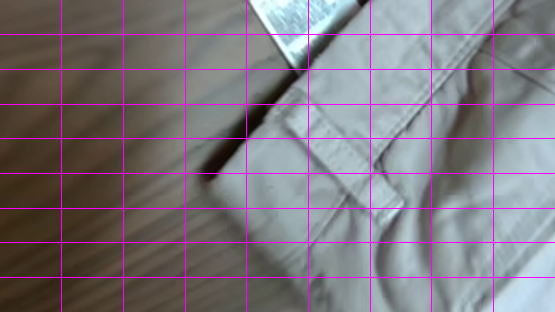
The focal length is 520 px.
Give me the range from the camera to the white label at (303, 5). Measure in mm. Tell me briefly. Approximately 205 millimetres.
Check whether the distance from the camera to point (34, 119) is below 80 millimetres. no
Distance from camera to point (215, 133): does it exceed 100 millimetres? yes
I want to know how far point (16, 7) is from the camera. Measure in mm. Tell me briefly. Point (16, 7) sits about 183 millimetres away.
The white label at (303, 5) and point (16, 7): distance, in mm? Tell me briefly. approx 104 millimetres
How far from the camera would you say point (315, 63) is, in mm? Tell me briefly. 201 millimetres or so.
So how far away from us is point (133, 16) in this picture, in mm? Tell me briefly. It's 192 millimetres away.
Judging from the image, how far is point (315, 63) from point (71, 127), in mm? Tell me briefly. Looks like 94 millimetres.
